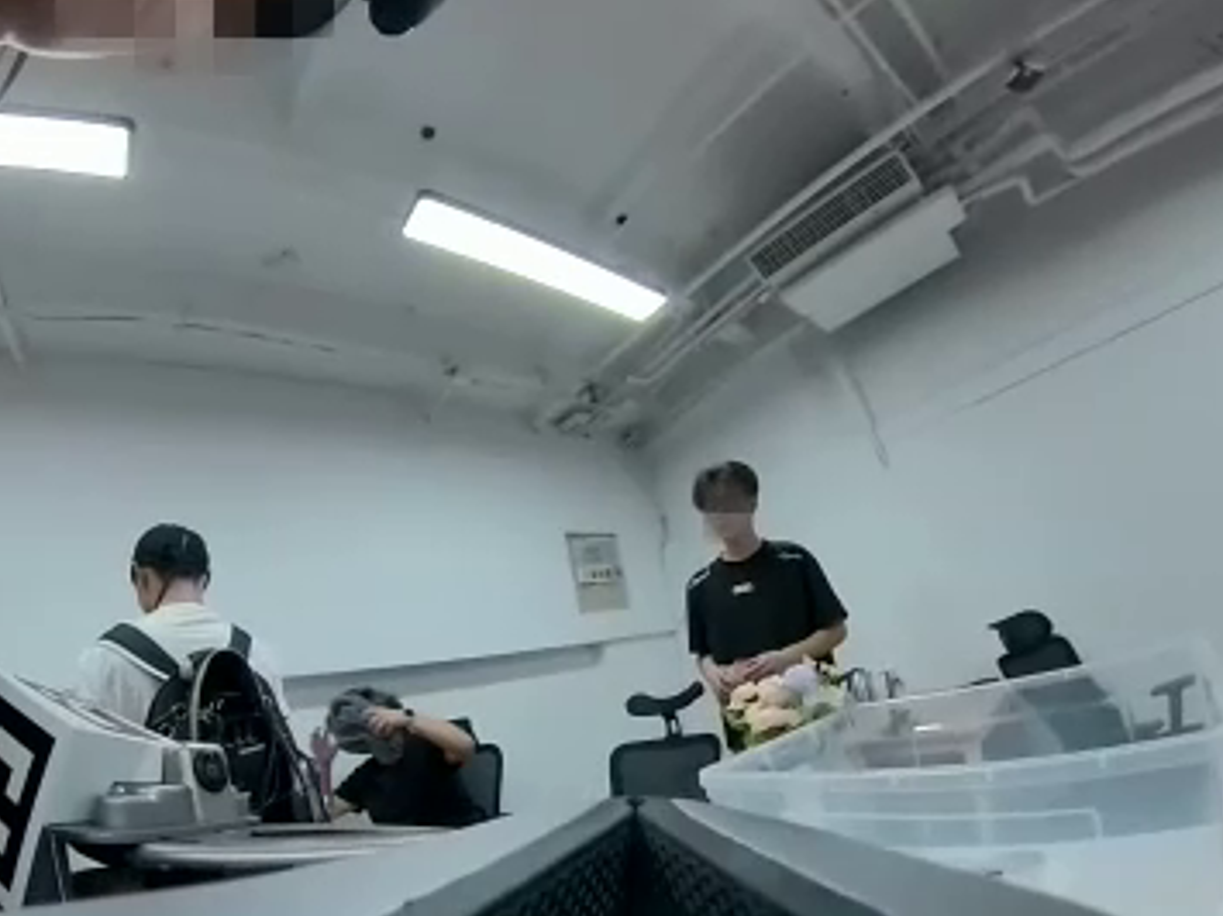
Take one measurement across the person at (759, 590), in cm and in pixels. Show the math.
Physical size ≈ 48.3 cm
Edges: (688, 620), (822, 565)
Apparent size = √((822 − 688)² + (620 − 565)²) = 145 px
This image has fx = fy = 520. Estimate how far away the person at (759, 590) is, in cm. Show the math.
Depth = focal length × physical size ÷ apparent size = 520 × 48.3 ÷ 145 = 173.2 cm
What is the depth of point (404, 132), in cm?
175.2
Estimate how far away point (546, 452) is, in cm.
357.5
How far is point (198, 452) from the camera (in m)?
2.022
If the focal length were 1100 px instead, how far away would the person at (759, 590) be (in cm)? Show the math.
Depth = focal length × physical size ÷ apparent size = 1100 × 48.3 ÷ 145 = 366.4 cm
